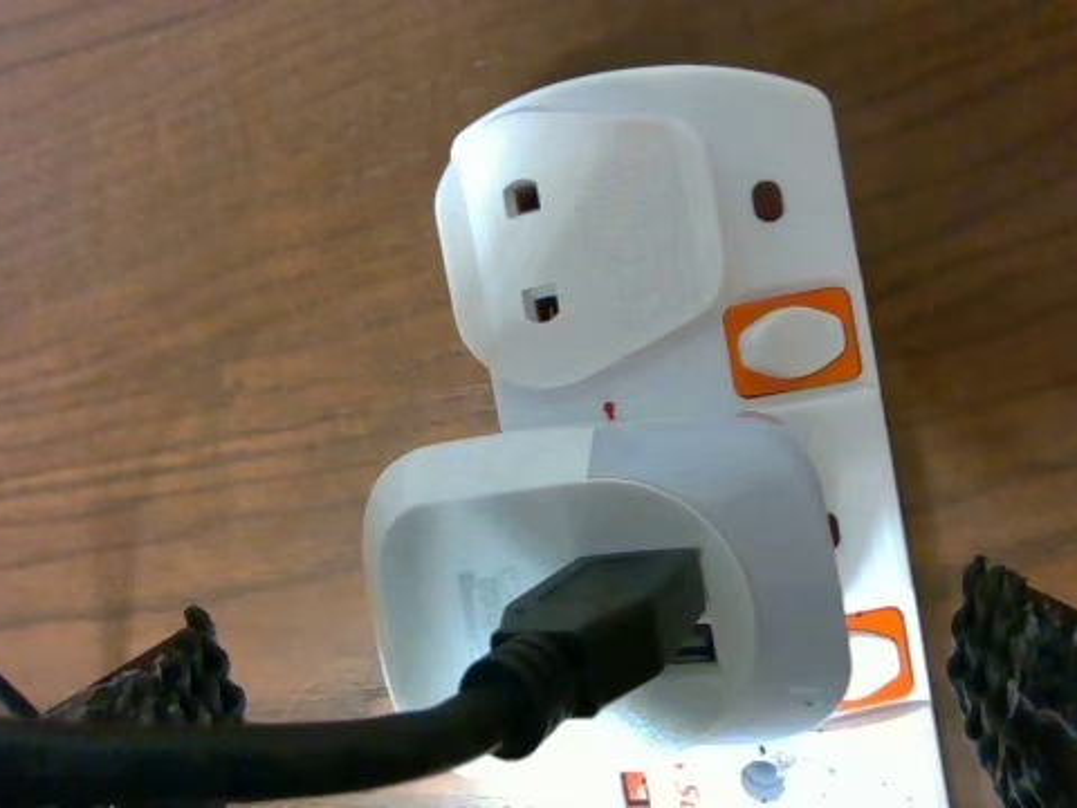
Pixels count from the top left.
Give three numbers, x, y, z, in mm: the position of the white plug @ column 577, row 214 relative to the camera, with axes x right, y down, z forward. Answer: (2, -31, 122)
Measured from the camera, what are the coordinates of the orange switch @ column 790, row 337 along x right, y down, z forward? Please use mm. Answer: (36, -10, 118)
